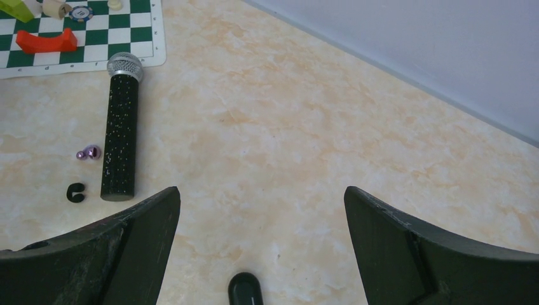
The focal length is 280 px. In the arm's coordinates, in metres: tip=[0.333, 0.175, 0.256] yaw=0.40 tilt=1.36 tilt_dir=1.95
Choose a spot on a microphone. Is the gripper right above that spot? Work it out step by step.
Microphone: at (124, 66)
Going straight down, the gripper lands at: (242, 255)
Error right in the image ≈ -0.192 m
Error up in the image ≈ 0.256 m
Image right, in the arm's axes = (cos(yaw), sin(yaw)) = (cos(0.40), sin(0.40)) = (0.921, 0.389)
Image up, in the arm's axes = (-sin(yaw), cos(yaw)) = (-0.389, 0.921)
Move = error right × image right + error up × image up = -0.192 × (0.921, 0.389) + 0.256 × (-0.389, 0.921) = (-0.276, 0.161) m
Target = tip + move = (0.333, 0.175) + (-0.276, 0.161) = (0.057, 0.336) m
Length of the move = √((-0.276)² + 0.161²) = 0.320 m
Lined up (within 0.02 m)? 0.320 ≥ 0.02, so no
